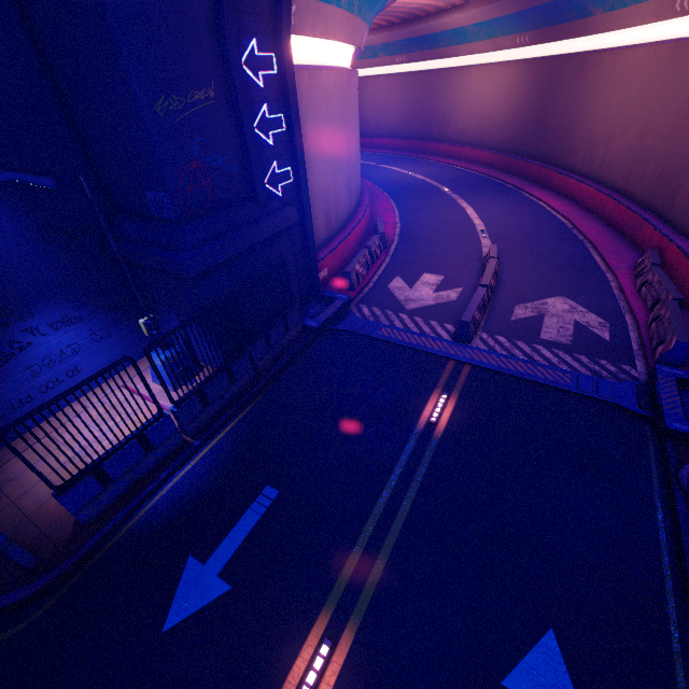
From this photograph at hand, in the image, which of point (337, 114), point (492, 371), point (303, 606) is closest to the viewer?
point (303, 606)

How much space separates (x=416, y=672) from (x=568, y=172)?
28188 millimetres

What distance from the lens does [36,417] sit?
31.2 feet

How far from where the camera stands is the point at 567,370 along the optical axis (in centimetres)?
1008

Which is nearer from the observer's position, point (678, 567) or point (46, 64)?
point (678, 567)

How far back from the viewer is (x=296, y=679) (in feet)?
17.3

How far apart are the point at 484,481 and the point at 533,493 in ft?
3.17

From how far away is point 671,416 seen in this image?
8133 millimetres

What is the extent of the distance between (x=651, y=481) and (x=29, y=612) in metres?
12.4

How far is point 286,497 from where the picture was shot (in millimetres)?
7609

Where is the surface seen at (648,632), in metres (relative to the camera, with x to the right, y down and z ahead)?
(4.79, 4.54, 5.43)

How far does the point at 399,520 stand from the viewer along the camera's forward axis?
706cm

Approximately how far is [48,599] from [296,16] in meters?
15.5

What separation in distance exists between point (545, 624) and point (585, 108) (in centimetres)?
2777

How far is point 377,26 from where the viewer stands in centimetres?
3506

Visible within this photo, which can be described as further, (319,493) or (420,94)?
(420,94)

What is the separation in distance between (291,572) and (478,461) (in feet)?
15.3

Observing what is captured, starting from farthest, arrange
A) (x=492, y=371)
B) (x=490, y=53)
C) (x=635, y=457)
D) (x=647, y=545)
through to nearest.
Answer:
(x=490, y=53) → (x=492, y=371) → (x=635, y=457) → (x=647, y=545)

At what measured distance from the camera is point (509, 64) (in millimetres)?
27812

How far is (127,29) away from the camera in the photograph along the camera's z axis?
21.6ft

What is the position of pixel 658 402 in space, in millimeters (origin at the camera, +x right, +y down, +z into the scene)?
(7757, 1424, 8516)

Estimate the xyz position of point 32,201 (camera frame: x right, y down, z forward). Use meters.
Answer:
(-7.51, -3.44, 8.30)
